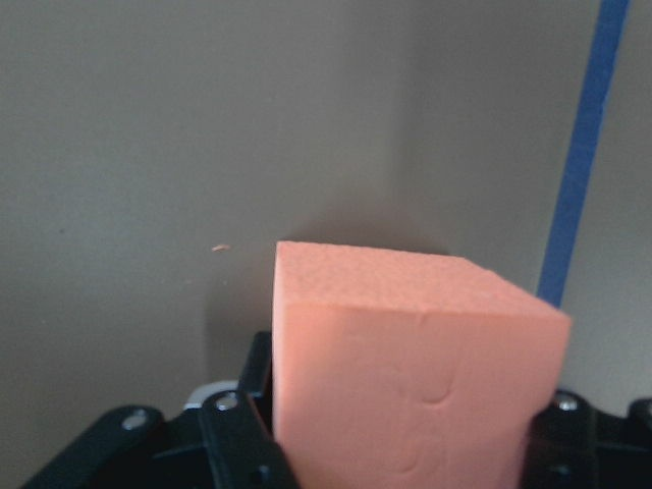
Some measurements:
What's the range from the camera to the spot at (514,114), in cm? 15.0 centimetres.
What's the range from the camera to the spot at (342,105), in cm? 14.1 centimetres.
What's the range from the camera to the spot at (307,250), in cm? 13.5 centimetres.
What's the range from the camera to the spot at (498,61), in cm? 14.6 centimetres.
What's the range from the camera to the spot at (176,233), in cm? 14.0 centimetres.
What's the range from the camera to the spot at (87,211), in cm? 13.5 centimetres.
